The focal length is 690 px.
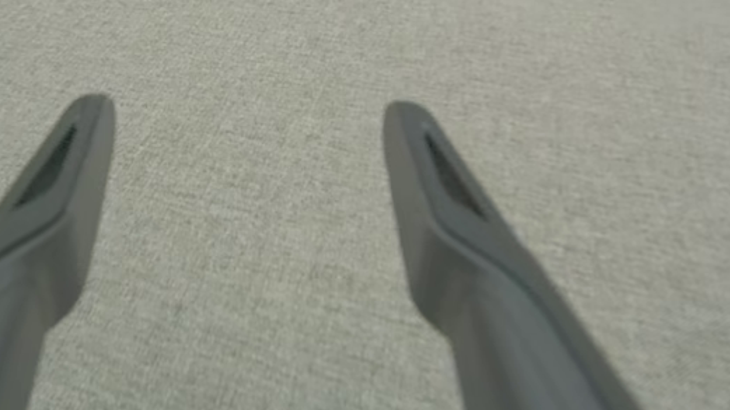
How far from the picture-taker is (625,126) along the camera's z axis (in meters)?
0.241

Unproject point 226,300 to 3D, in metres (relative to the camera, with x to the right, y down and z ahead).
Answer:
(-0.036, 0.025, 0.182)

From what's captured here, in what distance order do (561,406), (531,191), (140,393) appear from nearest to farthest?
(561,406), (140,393), (531,191)

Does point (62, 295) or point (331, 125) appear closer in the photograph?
point (62, 295)

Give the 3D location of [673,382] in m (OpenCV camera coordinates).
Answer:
(0.069, 0.039, 0.177)

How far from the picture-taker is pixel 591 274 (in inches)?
7.72

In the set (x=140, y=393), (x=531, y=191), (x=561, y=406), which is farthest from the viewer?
(x=531, y=191)

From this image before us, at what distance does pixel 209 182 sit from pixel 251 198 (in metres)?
0.015

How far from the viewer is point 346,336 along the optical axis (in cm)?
17.8

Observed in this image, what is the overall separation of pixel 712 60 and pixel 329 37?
0.145 m

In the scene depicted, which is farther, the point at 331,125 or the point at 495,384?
the point at 331,125

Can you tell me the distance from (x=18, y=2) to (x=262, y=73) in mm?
131

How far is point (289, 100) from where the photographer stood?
0.791 feet

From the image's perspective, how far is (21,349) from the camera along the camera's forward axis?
70 mm

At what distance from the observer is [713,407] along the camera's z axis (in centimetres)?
17.4

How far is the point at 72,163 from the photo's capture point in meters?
0.085

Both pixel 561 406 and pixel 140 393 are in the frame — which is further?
pixel 140 393

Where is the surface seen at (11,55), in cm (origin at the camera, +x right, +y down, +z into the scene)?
(-14.1, -5.9, 25.3)

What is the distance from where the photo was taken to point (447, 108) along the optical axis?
24.2cm

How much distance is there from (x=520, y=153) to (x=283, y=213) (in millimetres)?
79

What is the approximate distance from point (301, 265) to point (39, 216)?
11.7cm

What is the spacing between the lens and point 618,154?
0.231m

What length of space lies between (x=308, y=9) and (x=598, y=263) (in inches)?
6.31
